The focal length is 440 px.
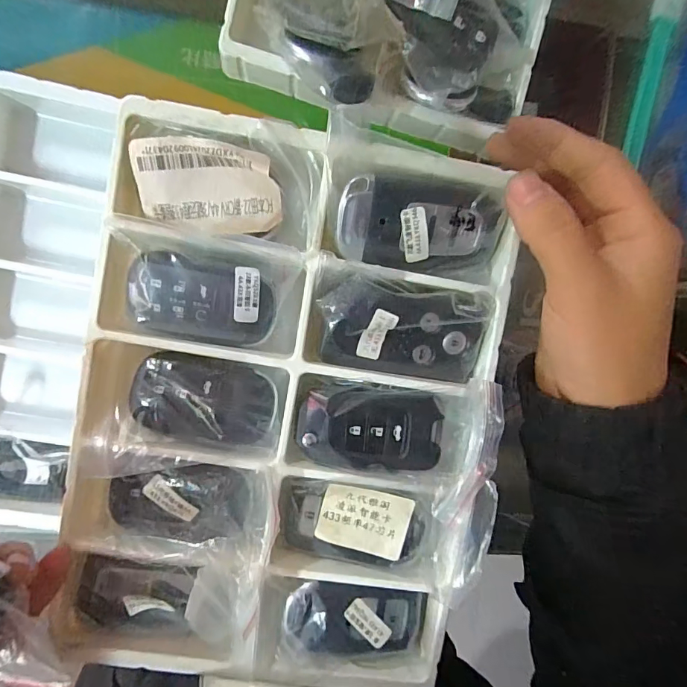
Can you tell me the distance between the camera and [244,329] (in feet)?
0.623

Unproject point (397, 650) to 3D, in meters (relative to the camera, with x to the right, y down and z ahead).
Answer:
(0.025, 0.144, 0.206)

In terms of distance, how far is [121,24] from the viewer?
509mm

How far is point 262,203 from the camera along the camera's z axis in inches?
7.27

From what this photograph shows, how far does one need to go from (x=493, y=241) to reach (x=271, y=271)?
0.327 ft

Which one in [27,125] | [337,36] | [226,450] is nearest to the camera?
[226,450]

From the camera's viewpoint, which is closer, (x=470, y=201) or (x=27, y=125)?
(x=470, y=201)

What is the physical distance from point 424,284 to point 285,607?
6.19 inches

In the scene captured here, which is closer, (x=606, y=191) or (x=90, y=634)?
(x=606, y=191)

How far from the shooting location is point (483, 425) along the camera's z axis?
7.63 inches

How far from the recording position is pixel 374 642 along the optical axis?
0.655 ft

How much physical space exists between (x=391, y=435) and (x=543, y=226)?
0.103m

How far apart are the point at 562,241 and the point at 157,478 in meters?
0.187

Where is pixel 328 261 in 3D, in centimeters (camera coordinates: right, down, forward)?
(-0.6, -3.3, 17.9)

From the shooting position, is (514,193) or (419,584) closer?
(514,193)

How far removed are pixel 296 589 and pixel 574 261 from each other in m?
0.181

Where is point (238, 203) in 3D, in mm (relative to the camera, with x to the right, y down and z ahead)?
(-44, -58, 184)

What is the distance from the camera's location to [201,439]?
7.46 inches

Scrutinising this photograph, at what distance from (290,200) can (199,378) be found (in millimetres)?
87

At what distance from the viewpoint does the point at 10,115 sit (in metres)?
0.243

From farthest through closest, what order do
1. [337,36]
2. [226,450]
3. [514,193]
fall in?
1. [337,36]
2. [226,450]
3. [514,193]

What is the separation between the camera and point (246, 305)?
0.184m

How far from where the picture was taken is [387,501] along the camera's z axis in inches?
7.74
